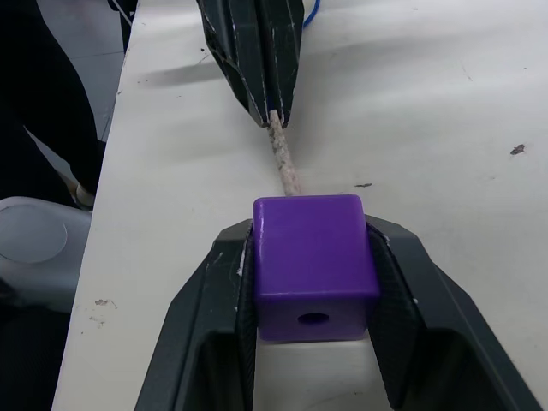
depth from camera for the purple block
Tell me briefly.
In camera coordinates, the purple block has a depth of 7.3 cm.
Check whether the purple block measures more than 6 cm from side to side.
No
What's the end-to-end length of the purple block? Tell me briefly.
The longest side of the purple block is approximately 3.8 cm.
